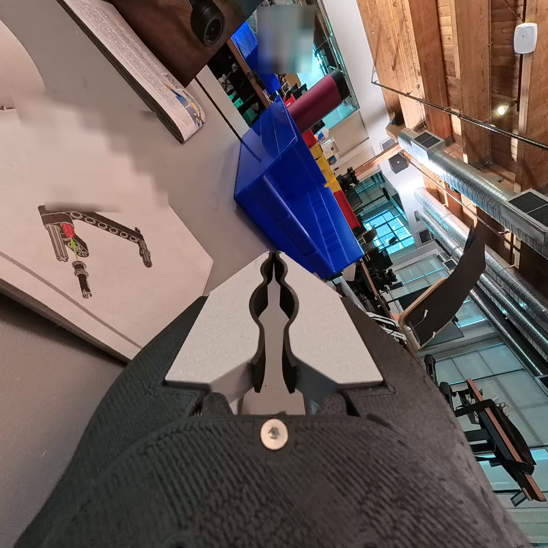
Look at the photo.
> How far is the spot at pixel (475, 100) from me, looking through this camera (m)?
3.661 meters
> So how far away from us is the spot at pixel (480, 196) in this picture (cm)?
351.5 centimeters
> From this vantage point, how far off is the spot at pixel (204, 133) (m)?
0.309 meters
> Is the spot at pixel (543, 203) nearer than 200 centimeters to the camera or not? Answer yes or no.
no
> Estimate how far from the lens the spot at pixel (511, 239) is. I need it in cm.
424.6 centimeters
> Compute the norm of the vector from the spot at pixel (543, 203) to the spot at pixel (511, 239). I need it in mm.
1836 millimeters
